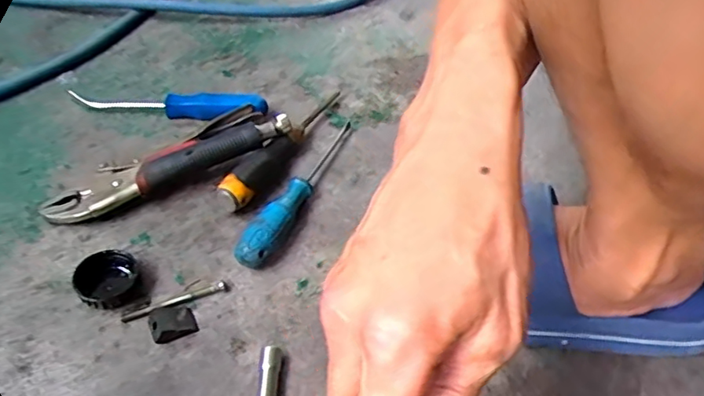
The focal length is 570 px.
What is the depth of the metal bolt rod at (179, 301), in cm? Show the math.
Edge pixels: (120, 318), (227, 284)
Physical size ≈ 8.3 cm
Size in pixels = √((227 - 120)² + (318 - 284)²) = 112 px
Depth = focal length × physical size / size in pixels = 570 × 8.3 / 112 = 42.2 cm
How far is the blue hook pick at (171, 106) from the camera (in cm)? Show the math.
Edge pixels: (82, 104), (269, 108)
Physical size ≈ 18.8 cm
Size in pixels = √((269 - 82)² + (108 - 104)²) = 187 px
Depth = focal length × physical size / size in pixels = 570 × 18.8 / 187 = 57.3 cm
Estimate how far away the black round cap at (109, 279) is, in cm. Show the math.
Edge pixels: (72, 276), (139, 276)
Physical size ≈ 5.0 cm
Size in pixels = 139 - 72 = 67 px
Depth = focal length × physical size / size in pixels = 570 × 5.0 / 67 = 42.5 cm
